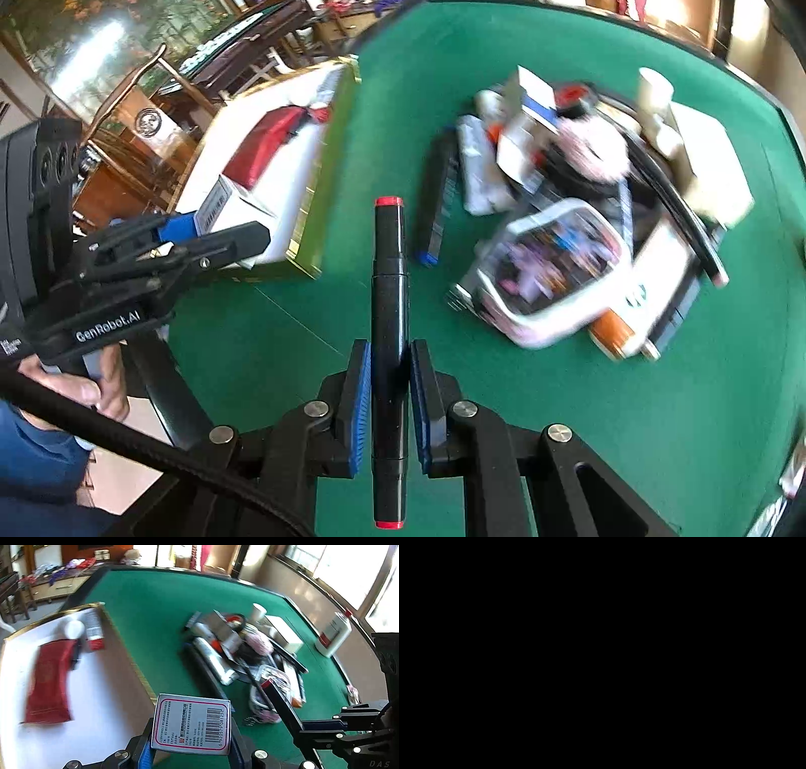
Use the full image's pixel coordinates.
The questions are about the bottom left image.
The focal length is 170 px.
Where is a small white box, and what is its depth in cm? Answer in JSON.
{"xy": [192, 723], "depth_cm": 9.6}
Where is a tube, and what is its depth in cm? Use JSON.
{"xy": [93, 627], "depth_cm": 24.2}
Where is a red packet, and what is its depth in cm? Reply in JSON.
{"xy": [49, 682], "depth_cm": 17.2}
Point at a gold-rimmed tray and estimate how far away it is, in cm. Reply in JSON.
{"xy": [144, 678], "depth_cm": 23.9}
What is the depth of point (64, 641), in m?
0.219
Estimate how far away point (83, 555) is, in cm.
138.6
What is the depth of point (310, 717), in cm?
25.8
